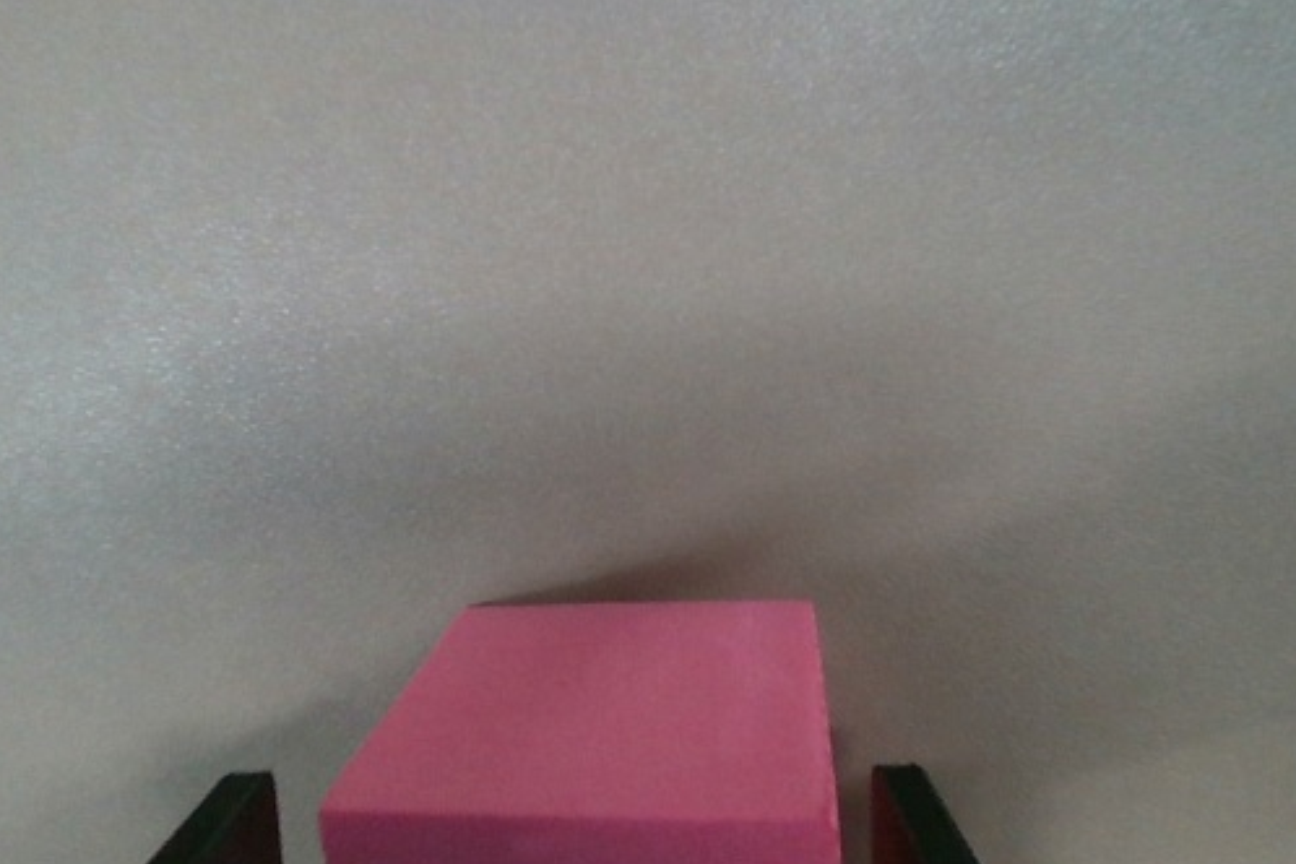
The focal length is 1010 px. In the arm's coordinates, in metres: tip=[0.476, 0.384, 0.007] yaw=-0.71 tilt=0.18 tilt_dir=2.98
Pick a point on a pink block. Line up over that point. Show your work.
Pink block: pixel (581, 831)
Spot straight below the gripper: (577, 784)
Error right in the image ≈ 0.010 m
Error up in the image ≈ 0.026 m (measured parallel to the ground, though from here the point appears below the landing spot)
Image right, in the arm's axes = (cos(yaw), sin(yaw)) = (cos(-0.71), sin(-0.71)) = (0.758, -0.652)
Image up, in the arm's axes = (-sin(yaw), cos(yaw)) = (0.652, 0.758)
Move = error right × image right + error up × image up = 0.010 × (0.758, -0.652) + 0.026 × (0.652, 0.758) = (0.025, 0.013) m
Target = tip + move = (0.476, 0.384) + (0.025, 0.013) = (0.501, 0.397) m
Distance to move = √(0.025² + 0.013²) = 0.028 m
Already lined up (within 0.02 m)? 0.028 ≥ 0.02, so no
